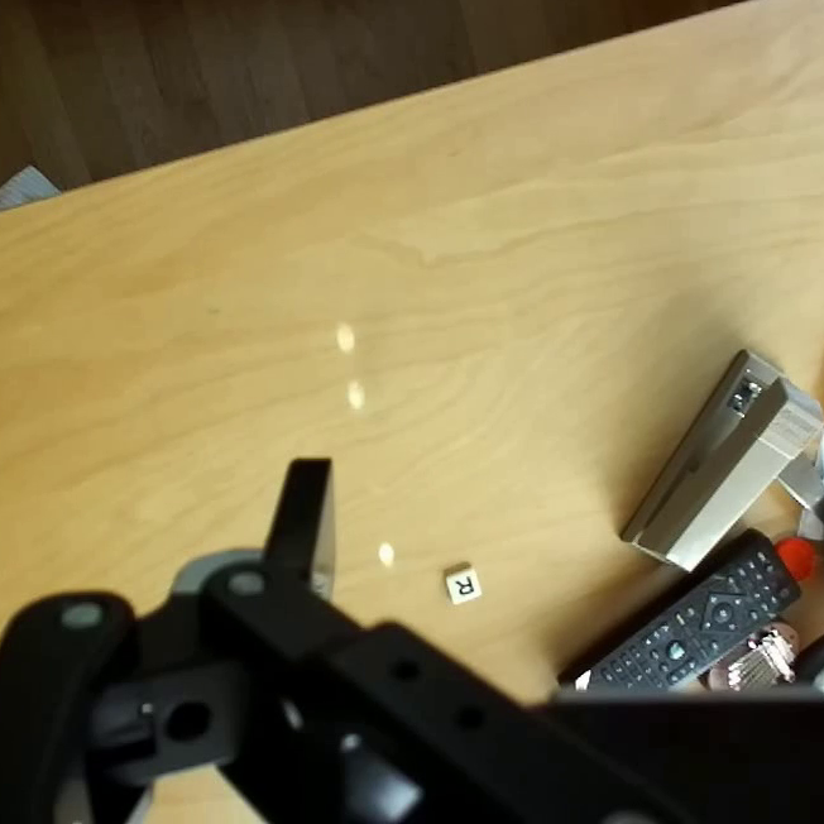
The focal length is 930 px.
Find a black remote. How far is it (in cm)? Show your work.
Pixel: (728, 598)
Opposite edges: (656, 600), (708, 667)
Size in the image = sqrt((708 - 656)^2 + (667 - 600)^2) = 85 px
Actual size ≈ 5.3 cm
Depth = focal length * actual size / size in the image = 930 * 5.3 / 85 = 58.0 cm
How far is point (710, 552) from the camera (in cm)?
60.4
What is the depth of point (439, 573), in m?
0.565
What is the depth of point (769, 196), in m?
0.555
